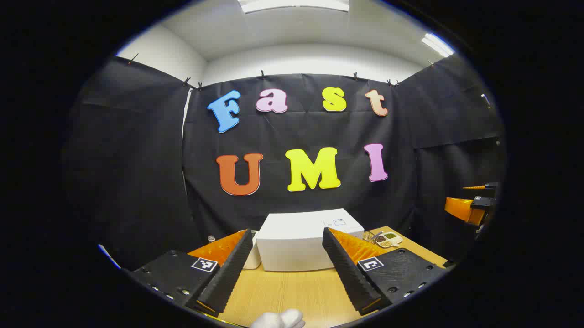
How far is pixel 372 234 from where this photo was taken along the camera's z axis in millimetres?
661

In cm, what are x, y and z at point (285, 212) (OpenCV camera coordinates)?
(-2.9, 32.8, 86.4)

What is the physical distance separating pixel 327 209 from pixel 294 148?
490 millimetres

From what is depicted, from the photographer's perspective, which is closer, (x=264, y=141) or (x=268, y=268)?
(x=268, y=268)

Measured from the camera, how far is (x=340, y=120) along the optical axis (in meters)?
0.931

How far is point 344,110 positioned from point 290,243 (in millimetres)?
990

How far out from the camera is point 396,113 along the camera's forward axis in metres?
0.872

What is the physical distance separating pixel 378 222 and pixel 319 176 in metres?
0.611

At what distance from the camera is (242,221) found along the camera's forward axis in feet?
2.736

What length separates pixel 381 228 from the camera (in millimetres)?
737

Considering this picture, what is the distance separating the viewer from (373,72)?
991mm

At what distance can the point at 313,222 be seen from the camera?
0.541 meters

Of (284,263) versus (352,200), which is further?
(352,200)

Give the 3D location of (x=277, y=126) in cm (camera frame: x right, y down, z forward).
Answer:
(-8.1, -28.6, 91.6)

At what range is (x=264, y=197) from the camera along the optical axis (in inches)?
34.02

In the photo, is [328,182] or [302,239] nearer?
[302,239]

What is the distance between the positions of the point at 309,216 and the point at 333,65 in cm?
138.4

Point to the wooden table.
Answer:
[292, 291]
